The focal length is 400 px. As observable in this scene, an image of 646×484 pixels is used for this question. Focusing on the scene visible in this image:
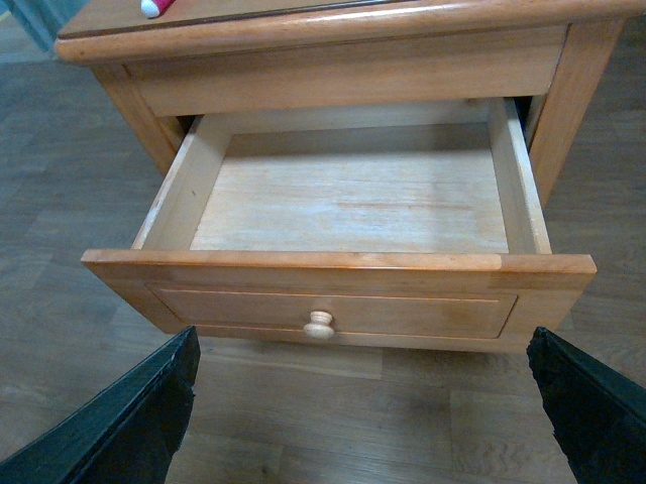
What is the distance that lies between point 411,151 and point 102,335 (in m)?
0.670

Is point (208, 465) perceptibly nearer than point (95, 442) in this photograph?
No

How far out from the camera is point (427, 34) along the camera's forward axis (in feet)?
1.040

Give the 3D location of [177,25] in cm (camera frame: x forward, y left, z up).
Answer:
(34.8, 12.8, 19.4)

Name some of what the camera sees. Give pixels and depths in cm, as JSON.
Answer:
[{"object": "drawer", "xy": [342, 264], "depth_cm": 28.3}, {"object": "round knob", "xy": [320, 324], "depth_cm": 33.6}]

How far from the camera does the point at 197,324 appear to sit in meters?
0.403

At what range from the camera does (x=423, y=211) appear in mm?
434

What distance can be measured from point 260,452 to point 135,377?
602 millimetres

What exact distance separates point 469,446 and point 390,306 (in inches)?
14.71

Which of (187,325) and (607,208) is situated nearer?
(187,325)

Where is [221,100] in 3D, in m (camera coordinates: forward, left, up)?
(0.402, 0.102, 0.147)

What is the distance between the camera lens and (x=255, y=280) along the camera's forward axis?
0.314 metres

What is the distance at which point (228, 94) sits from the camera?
1.295 ft

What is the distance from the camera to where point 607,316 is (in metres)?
0.636

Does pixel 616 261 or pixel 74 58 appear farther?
pixel 616 261

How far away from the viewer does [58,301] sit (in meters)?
0.839

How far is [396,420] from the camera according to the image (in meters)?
0.598

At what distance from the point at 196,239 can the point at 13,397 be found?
1.865 ft
